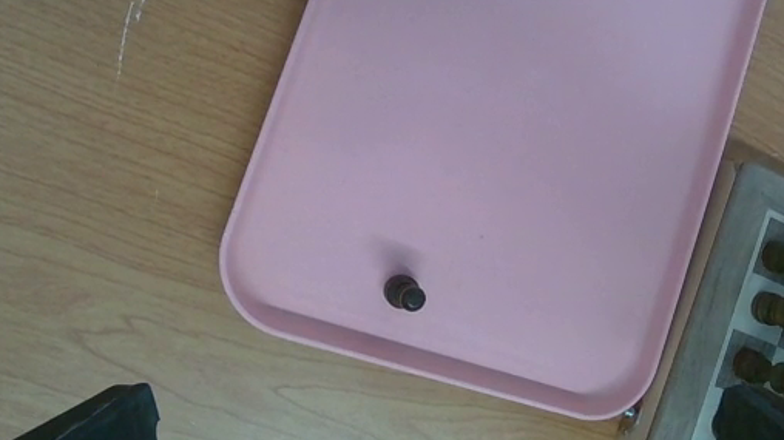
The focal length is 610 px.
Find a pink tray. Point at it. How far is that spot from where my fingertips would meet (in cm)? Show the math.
Where the fingertips would meet: at (437, 422), depth ~ 9.5 cm
Pink tray: at (497, 124), depth ~ 29.2 cm
Forward = object depth - fingertip depth = 29.2 - 9.5 = 19.7 cm
Right of the fingertips ~ 3.1 cm
Down from the fingertips ~ -7.4 cm
Total distance = sqrt(forward**2 + right**2 + down**2) = sqrt(19.7**2 + 3.1**2 + (-7.4)**2) = 21.3 cm
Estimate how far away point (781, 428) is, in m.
0.076
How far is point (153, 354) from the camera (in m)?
0.253
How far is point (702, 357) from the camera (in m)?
0.301
